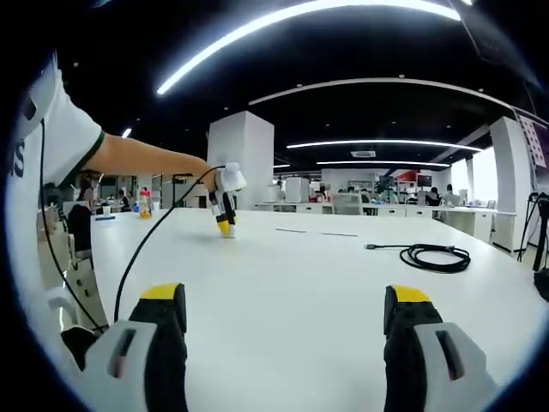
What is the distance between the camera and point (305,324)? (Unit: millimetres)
152
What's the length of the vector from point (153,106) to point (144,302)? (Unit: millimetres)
4108
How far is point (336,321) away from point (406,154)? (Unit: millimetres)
6568
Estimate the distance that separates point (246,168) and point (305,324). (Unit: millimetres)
3373
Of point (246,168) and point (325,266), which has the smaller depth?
point (325,266)
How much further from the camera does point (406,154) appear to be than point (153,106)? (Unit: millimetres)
2455
